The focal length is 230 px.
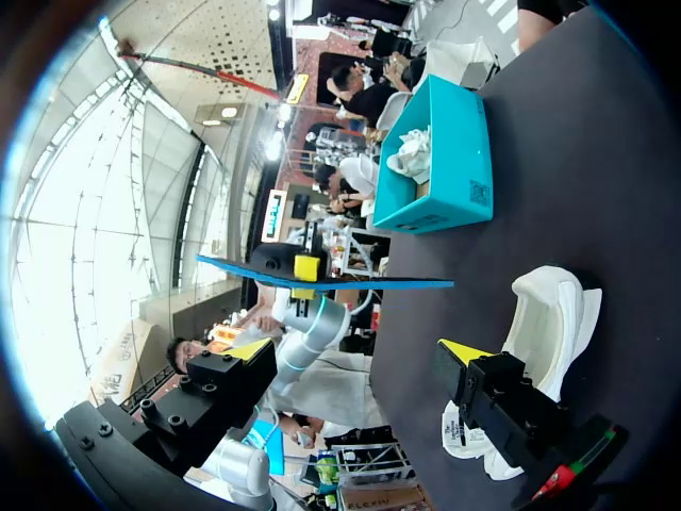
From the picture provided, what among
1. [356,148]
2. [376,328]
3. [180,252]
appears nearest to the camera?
[376,328]

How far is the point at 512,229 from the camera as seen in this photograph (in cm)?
30.0

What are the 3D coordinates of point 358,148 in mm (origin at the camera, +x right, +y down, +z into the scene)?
(41, -2398, 4319)

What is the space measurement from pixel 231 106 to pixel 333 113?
305.5cm

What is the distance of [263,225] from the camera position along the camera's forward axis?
7.00 metres

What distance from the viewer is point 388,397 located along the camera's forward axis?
684 mm

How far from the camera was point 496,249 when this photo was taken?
33.8 cm

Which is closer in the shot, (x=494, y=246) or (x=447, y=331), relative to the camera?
(x=494, y=246)

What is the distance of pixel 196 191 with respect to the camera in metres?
5.00

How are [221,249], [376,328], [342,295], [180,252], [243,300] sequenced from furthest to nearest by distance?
[243,300] > [221,249] > [180,252] > [342,295] > [376,328]

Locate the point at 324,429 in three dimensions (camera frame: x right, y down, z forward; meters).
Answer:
(-0.257, 1.342, 1.416)

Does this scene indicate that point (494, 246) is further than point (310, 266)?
Yes

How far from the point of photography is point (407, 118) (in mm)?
504

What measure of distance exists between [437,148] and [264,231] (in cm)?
734.6

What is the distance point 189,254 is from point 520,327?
22.636 ft

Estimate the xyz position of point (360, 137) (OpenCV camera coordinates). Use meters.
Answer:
(0.091, -2.770, 4.468)

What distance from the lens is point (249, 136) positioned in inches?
208.32

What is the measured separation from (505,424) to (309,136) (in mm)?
5116

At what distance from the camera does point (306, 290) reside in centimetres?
23.4

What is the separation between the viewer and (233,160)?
543.7 cm

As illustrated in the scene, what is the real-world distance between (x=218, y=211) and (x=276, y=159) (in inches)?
94.33

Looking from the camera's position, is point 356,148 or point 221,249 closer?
point 356,148

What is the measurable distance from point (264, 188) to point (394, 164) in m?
7.11
